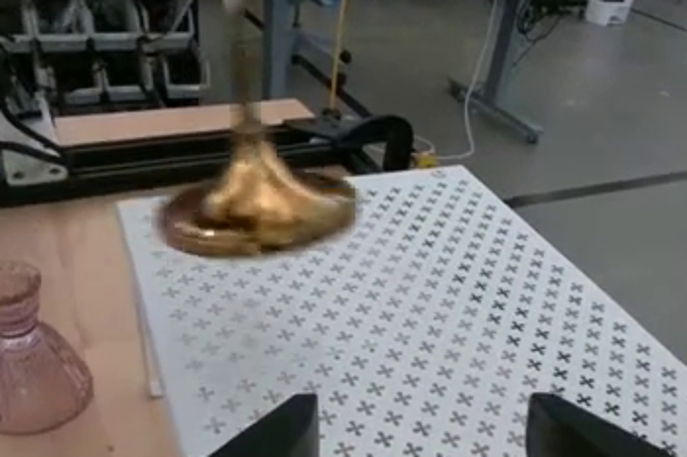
Please say distance from gripper finger tip until the pink vase seen at (34,387). Use a full sentence. Measured from the fingertips, the pink vase seen at (34,387) is 334 mm away.
